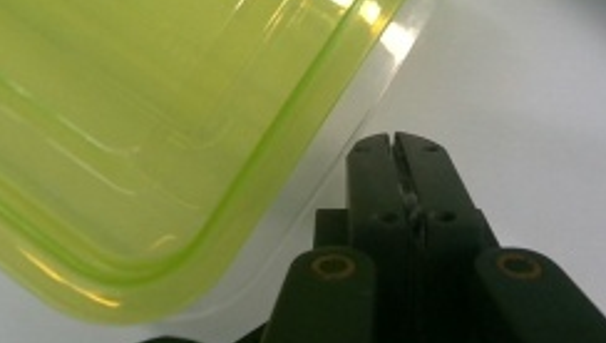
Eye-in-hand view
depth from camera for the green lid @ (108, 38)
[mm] Its depth is about 150 mm.
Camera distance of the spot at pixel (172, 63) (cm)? Estimated at 14.7 cm.
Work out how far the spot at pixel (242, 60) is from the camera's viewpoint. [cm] Maybe 14.5 cm.
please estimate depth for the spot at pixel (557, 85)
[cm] Estimated at 13.3 cm.
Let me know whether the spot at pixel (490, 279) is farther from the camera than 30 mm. yes
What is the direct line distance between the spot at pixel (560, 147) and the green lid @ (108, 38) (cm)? Just about 12.4 cm.
